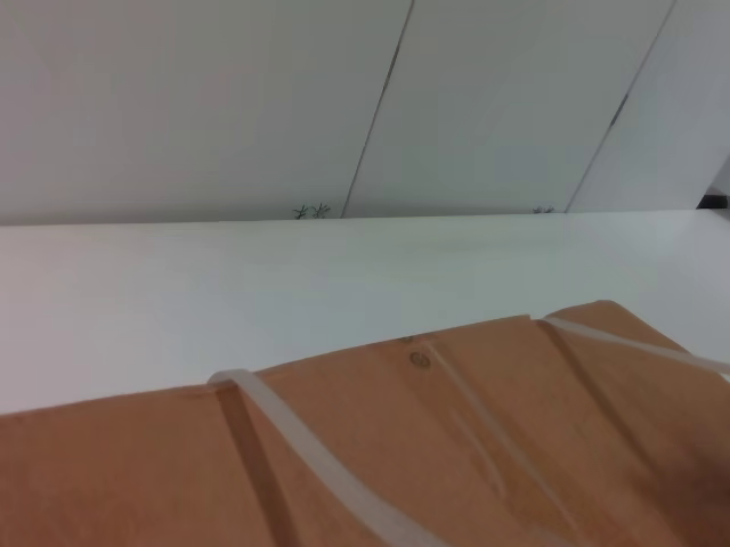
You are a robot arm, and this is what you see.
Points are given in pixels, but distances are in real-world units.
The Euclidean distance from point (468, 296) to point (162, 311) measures 31.2 centimeters.
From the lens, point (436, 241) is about 81.8 centimeters away.
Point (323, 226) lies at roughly 77.2 centimeters from the camera.
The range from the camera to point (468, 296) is 71.3 centimeters.
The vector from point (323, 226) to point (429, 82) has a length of 19.4 centimeters.
